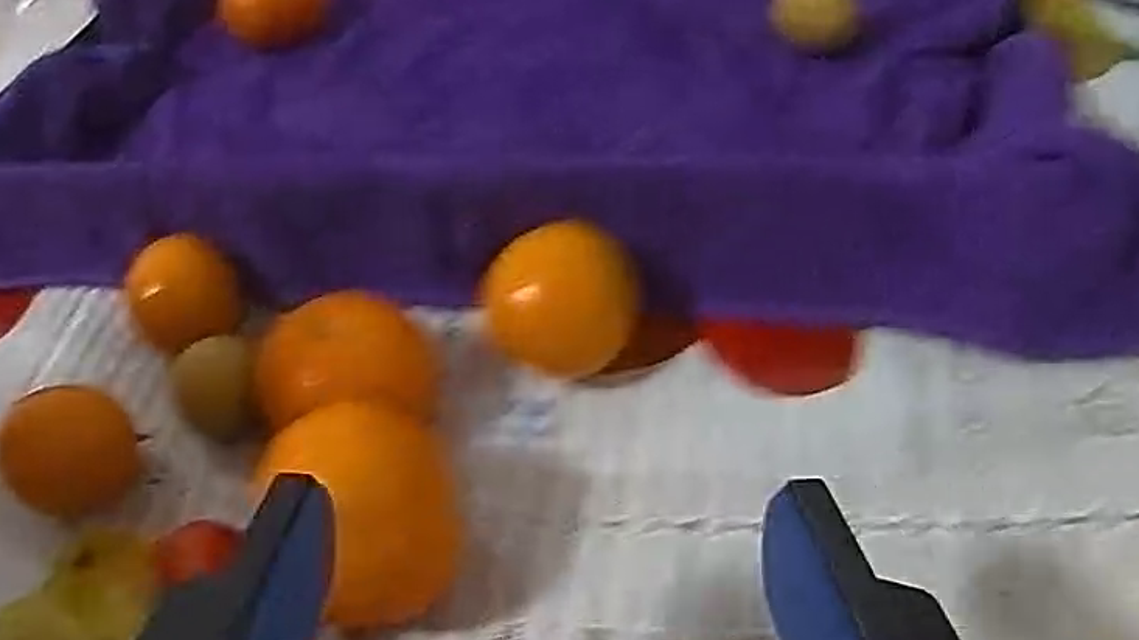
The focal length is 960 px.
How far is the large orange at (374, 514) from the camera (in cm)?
17.7
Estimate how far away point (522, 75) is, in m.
0.31
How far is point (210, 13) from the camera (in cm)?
38.0
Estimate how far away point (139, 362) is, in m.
0.25
